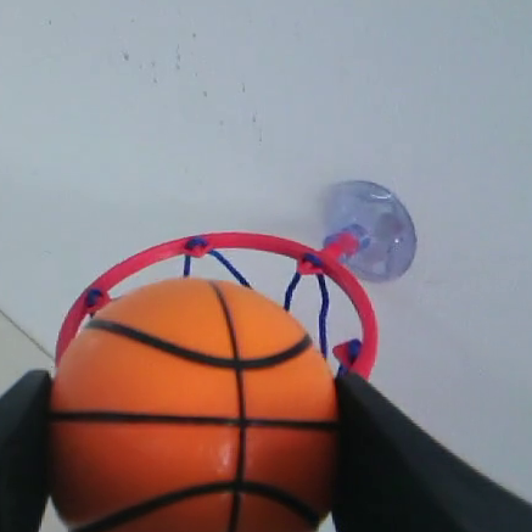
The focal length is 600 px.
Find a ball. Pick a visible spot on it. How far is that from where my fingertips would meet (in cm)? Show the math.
Where the fingertips would meet: at (192, 415), depth ≈ 12.0 cm
Ball: at (192, 426), depth ≈ 9.2 cm
Ahead = object depth - fingertip depth = 9.2 - 12.0 = -2.8 cm
Right of the fingertips ≈ 0.0 cm
Down from the fingertips ≈ -0.6 cm
Total distance = sqrt(ahead^2 + right^2 + down^2) = sqrt((-2.8)^2 + 0.0^2 + (-0.6)^2) = 2.9 cm
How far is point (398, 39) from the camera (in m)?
0.198
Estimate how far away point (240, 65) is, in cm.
25.3
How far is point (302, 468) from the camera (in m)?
0.098
